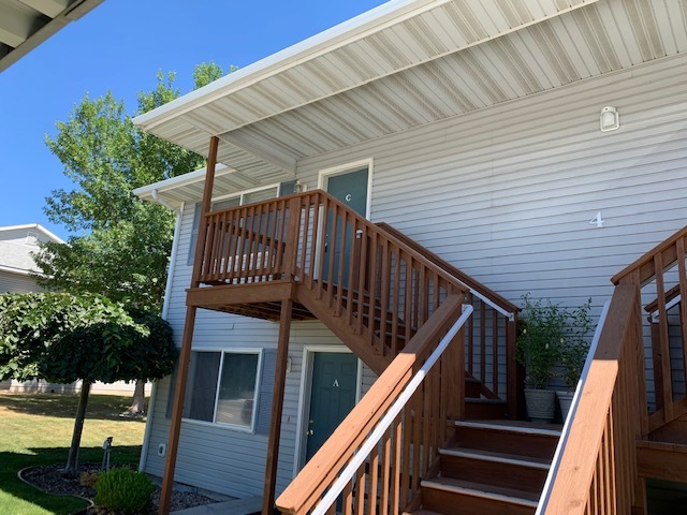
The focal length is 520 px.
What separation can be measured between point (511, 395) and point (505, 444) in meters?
1.37

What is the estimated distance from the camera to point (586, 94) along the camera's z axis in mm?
5906

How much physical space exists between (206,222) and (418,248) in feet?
9.38

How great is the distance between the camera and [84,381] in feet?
29.6

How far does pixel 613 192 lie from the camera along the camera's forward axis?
5555mm

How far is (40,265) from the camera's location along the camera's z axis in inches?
722

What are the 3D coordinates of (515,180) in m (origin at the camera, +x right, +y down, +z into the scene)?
(2.07, -0.92, 6.25)

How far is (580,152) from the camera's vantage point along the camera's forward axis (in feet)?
19.2

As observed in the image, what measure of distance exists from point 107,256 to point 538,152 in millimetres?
14877

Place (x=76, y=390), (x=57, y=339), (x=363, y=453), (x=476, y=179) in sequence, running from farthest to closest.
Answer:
(x=76, y=390), (x=57, y=339), (x=476, y=179), (x=363, y=453)

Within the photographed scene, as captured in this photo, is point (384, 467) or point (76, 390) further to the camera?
point (76, 390)

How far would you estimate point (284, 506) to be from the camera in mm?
2219

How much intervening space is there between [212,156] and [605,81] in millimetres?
5014

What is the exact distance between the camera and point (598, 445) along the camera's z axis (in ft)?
7.50

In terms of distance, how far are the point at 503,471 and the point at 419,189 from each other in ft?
14.1

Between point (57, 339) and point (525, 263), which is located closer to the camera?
point (525, 263)

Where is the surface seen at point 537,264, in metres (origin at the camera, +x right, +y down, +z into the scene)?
(2.18, 0.08, 5.86)

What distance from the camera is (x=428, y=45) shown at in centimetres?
527

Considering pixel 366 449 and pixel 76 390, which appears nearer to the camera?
pixel 366 449

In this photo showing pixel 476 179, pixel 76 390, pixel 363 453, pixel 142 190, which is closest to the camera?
pixel 363 453

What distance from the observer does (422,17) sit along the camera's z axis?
16.1 ft

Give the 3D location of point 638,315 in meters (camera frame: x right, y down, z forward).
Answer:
(1.99, 0.39, 3.51)

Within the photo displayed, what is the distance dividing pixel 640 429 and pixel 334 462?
226cm
